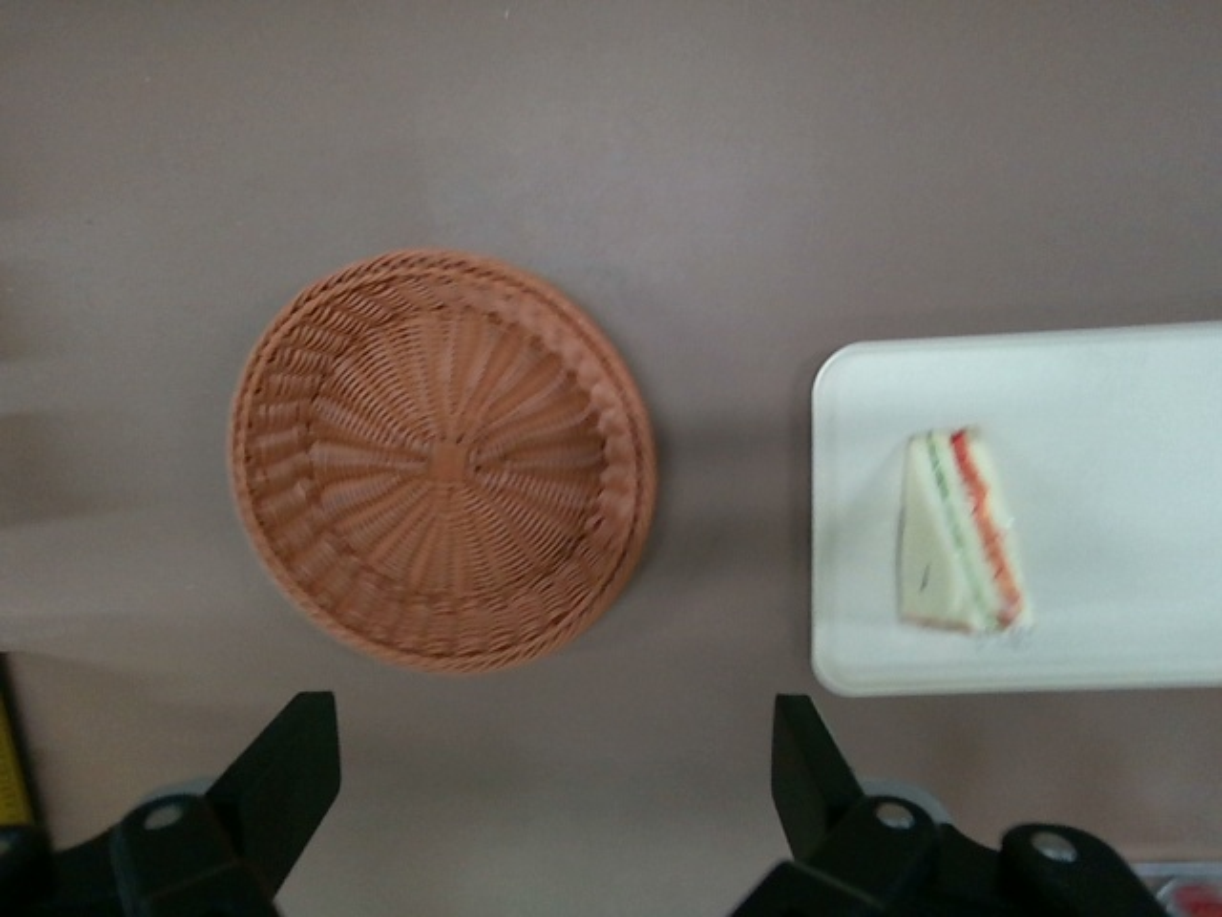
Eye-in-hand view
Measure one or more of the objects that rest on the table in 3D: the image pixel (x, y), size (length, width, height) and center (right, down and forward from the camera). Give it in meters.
- brown wicker basket: [440, 459], [0.284, 0.280, 0.058], [-0.114, 0.006, 0.526] m

